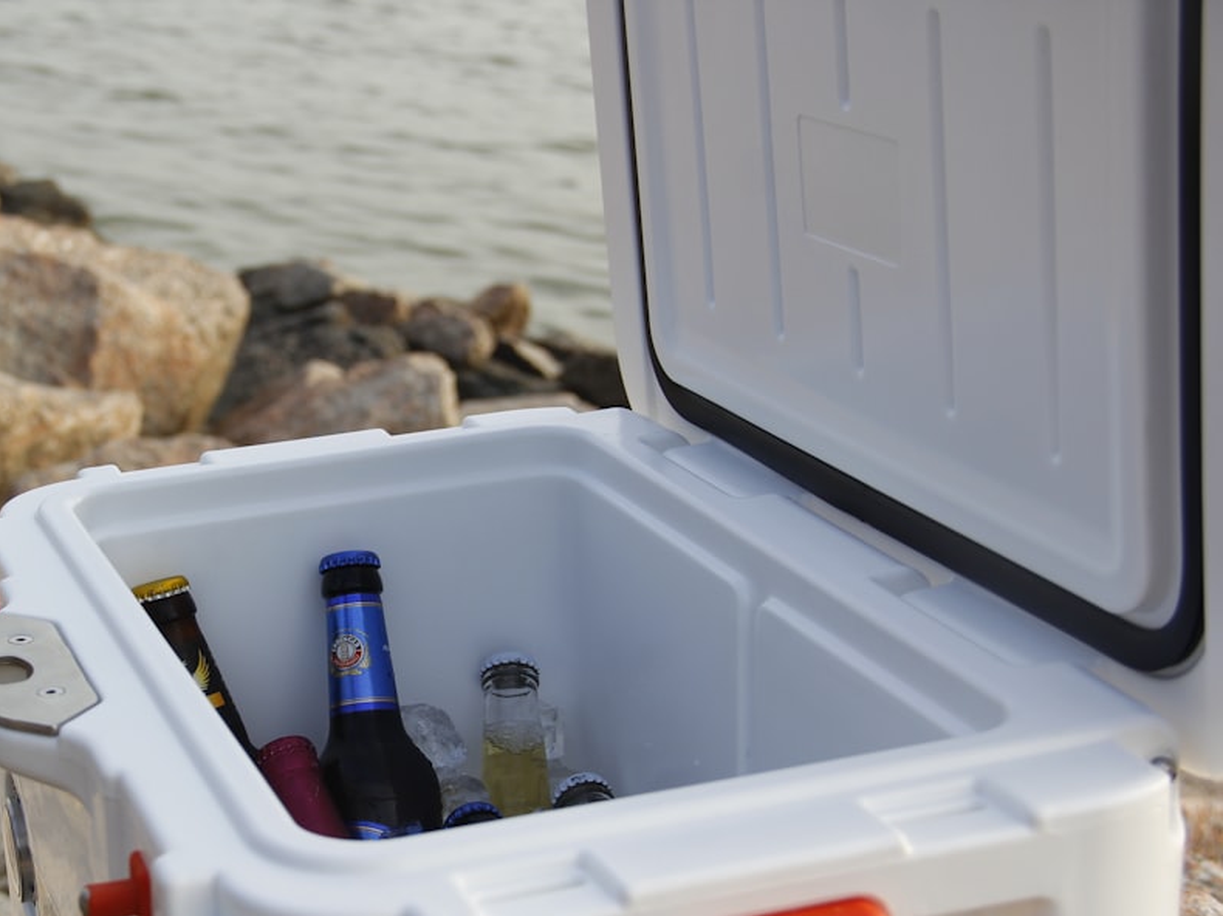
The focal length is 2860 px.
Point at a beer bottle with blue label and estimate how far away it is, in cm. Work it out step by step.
Position in the image: (369, 710)
Endpoints: (342, 553), (389, 834)
Size in the image = sqrt((389 - 342)^2 + (834 - 553)^2) = 285 px
Real size ≈ 15.4 cm
Depth = focal length * real size / size in the image = 2860 * 15.4 / 285 = 154.5 cm
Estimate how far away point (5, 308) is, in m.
4.184
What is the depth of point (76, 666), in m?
1.310
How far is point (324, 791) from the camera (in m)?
1.540
